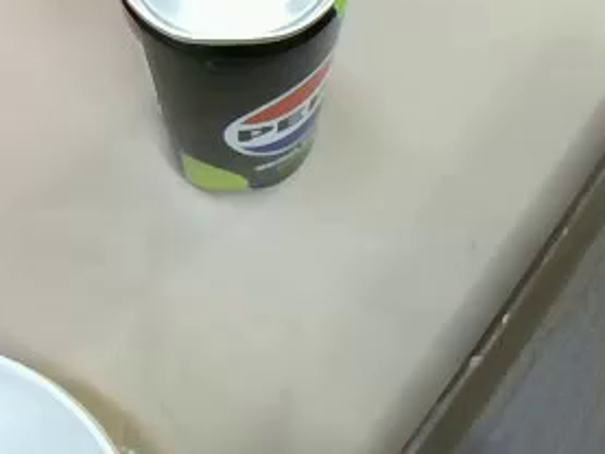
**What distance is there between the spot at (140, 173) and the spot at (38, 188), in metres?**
Roughly 0.035 metres in a straight line.

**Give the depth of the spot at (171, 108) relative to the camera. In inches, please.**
Roughly 7.5 inches from the viewpoint.

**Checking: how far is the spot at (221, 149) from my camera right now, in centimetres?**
20.6 centimetres from the camera.

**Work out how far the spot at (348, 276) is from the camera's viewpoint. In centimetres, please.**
About 25.6 centimetres from the camera.

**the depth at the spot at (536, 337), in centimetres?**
It's roughly 25.3 centimetres from the lens.

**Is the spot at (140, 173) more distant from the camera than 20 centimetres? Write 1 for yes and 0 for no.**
1

